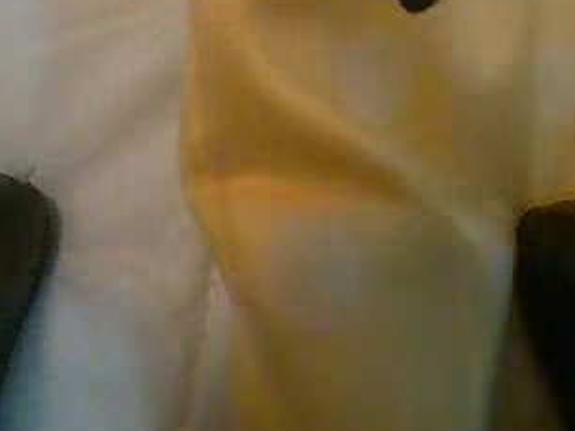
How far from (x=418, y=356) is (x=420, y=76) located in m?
0.03

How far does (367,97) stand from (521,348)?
3.4 cm

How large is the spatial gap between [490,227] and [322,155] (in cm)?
2.2

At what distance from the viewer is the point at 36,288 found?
0.10 meters

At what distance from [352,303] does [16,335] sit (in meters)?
0.04

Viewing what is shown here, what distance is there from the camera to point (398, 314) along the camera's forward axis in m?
0.09

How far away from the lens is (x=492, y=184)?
0.09 metres

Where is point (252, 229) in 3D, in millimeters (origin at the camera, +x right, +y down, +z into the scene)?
(-4, 2, 91)

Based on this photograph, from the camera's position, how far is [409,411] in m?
0.09

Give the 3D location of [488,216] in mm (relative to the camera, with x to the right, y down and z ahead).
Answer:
(23, 0, 93)

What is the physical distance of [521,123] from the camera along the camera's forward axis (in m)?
0.10

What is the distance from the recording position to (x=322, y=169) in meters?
0.09

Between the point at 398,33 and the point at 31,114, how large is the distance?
4.6 centimetres

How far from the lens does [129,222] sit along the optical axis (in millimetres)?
96

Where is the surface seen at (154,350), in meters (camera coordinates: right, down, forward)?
(-0.017, 0.017, 0.095)

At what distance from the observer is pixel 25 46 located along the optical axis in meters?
0.10

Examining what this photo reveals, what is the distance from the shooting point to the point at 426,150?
9.0cm

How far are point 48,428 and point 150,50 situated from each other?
0.05 m
